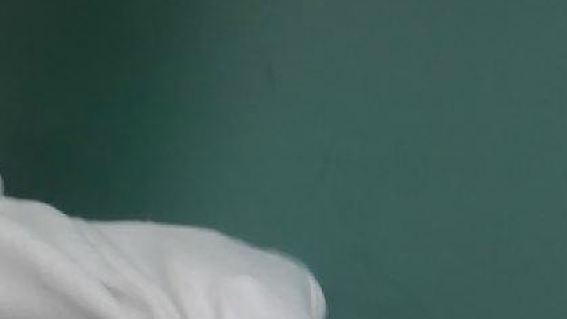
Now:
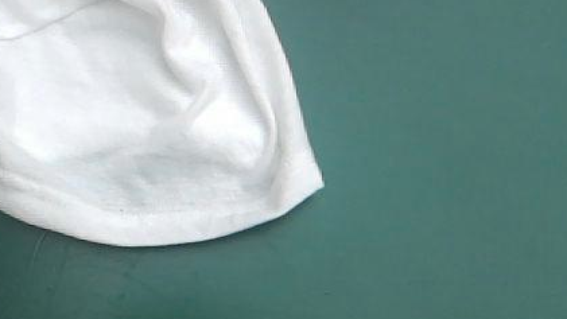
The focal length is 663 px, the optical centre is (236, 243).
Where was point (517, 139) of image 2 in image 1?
out of view
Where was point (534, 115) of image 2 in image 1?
out of view
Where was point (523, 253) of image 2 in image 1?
out of view
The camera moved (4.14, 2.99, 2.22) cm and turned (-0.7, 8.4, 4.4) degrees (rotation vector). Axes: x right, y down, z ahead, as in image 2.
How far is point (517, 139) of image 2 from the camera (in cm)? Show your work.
In image 1: out of view, so can't triangulate
Depth by eye ≈ 32.6 cm
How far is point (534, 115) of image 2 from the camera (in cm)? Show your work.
In image 1: out of view, so can't triangulate
Depth by eye ≈ 32.9 cm
